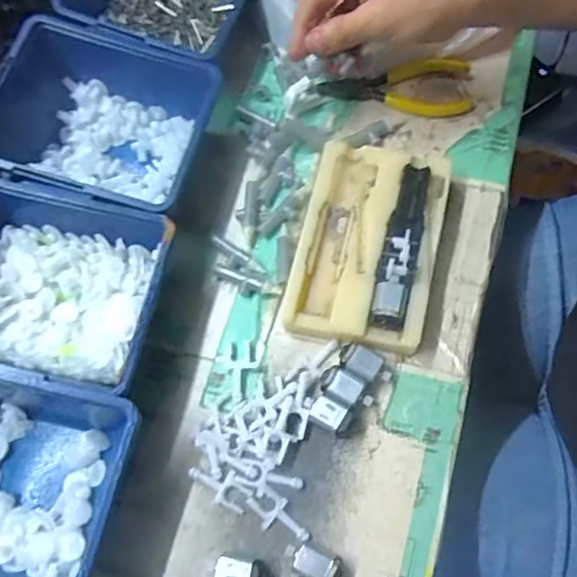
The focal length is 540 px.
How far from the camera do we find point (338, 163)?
0.393 m

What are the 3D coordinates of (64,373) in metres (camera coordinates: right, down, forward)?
(-0.136, 0.054, 0.332)

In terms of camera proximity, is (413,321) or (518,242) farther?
(518,242)

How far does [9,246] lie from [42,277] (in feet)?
0.106

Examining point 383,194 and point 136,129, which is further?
point 136,129

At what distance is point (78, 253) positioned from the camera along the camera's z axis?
0.374 meters

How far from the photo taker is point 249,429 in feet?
1.070

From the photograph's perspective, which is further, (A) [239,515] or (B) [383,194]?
(B) [383,194]

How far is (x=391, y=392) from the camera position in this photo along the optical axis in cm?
33.7

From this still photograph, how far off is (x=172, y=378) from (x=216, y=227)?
0.390ft

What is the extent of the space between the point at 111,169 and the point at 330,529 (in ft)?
0.968

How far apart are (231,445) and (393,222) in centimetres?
18.0

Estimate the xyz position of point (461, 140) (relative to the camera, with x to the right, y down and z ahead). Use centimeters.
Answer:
(12.8, -10.6, 41.5)

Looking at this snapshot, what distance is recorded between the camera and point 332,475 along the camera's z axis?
319 millimetres

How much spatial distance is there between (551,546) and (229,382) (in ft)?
0.778

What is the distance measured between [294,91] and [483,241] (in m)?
0.177

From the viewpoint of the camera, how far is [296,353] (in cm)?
35.5

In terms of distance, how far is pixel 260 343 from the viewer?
1.175 ft

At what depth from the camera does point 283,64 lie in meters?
0.443

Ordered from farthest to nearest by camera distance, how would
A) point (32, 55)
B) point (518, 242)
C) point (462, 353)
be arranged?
point (518, 242) > point (32, 55) > point (462, 353)

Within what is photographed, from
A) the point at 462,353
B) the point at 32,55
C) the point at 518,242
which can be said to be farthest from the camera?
the point at 518,242

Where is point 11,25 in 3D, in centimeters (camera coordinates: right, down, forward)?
(-21.5, -20.0, 46.0)

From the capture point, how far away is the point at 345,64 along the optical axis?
0.393m
